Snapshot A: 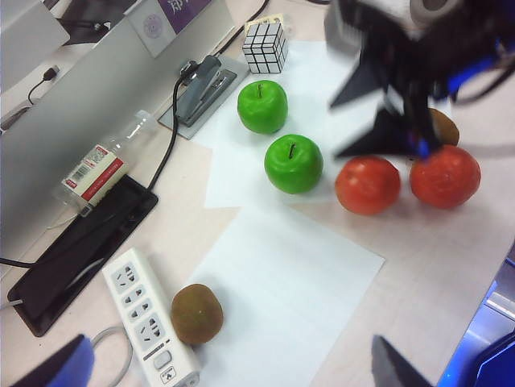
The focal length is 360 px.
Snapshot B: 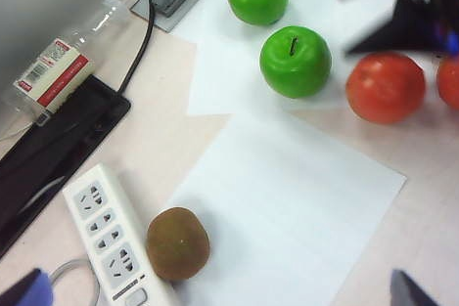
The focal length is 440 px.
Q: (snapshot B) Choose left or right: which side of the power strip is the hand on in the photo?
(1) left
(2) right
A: (2)
